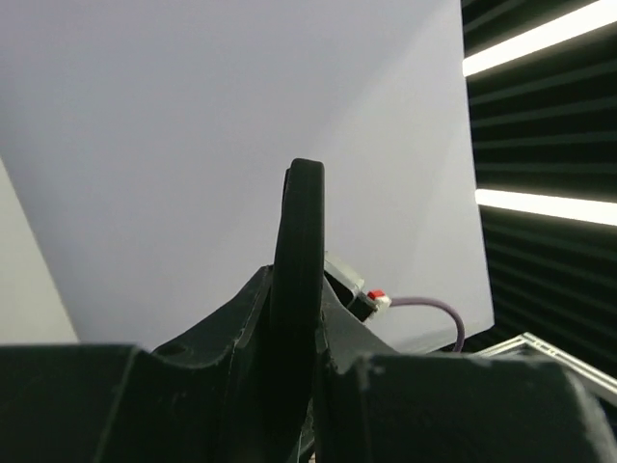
Between the spot at pixel <233, 283> and the spot at pixel <569, 89>, the more distant from the lens is the spot at pixel <569, 89>.
Between the spot at pixel <557, 231> and the spot at pixel <418, 310>, the more distant from the lens is the spot at pixel <557, 231>.
In this image, the depth of the spot at pixel <567, 254> is roughly 240cm.
The camera is separated from the spot at pixel <481, 104> by 260cm.
The distance between the lens and the spot at pixel <523, 148> is 240cm.
